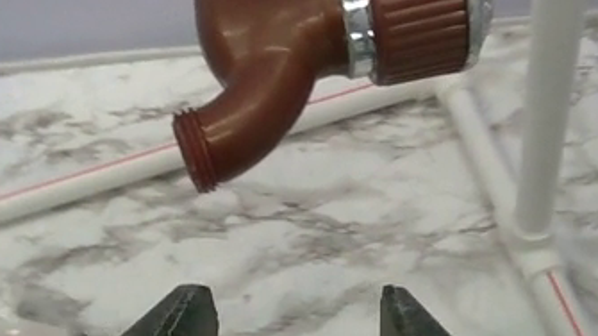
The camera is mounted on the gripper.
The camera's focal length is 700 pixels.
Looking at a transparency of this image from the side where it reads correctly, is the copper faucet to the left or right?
right

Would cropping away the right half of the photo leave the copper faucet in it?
no

